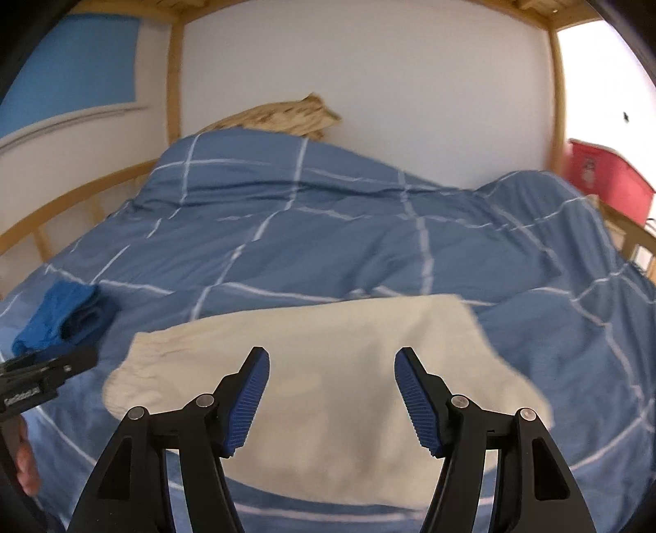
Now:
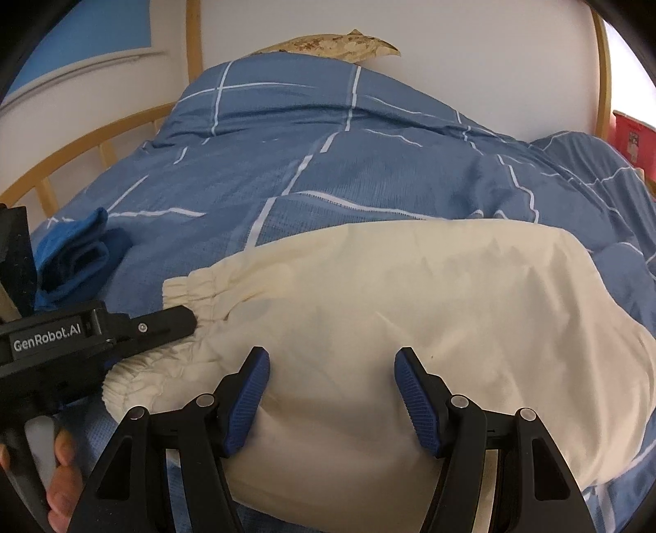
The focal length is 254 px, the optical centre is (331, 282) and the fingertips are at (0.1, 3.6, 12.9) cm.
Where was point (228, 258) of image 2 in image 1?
[175, 327]
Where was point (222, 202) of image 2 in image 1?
[178, 284]
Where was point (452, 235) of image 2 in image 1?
[315, 316]
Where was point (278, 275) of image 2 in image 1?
[197, 340]
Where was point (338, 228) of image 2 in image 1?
[238, 315]
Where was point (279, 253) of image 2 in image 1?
[202, 327]
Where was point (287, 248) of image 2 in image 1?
[207, 324]
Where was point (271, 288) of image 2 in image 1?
[191, 347]
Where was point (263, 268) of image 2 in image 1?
[193, 335]
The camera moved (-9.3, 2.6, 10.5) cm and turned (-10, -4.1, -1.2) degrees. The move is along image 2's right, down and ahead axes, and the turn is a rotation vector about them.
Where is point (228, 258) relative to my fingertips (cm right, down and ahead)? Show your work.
Match in image 1: (175, 327)
Lens distortion: too large to triangulate
Depth ≈ 16.4 cm
Right of the camera ≈ -7.1 cm
Down from the camera ≈ -1.6 cm
From the fingertips = (right, down, depth) − fingertips = (-7.1, -1.6, 16.4) − (0.1, 3.6, 12.9) = (-7.2, -5.2, 3.5) cm
Between the fingers? no
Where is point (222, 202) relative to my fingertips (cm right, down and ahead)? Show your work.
Match in image 1: (178, 284)
Lens distortion: too large to triangulate
Depth ≈ 24.8 cm
Right of the camera ≈ -11.9 cm
Down from the camera ≈ -8.7 cm
From the fingertips = (right, down, depth) − fingertips = (-11.9, -8.7, 24.8) − (0.1, 3.6, 12.9) = (-12.0, -12.3, 11.9) cm
Between the fingers? no
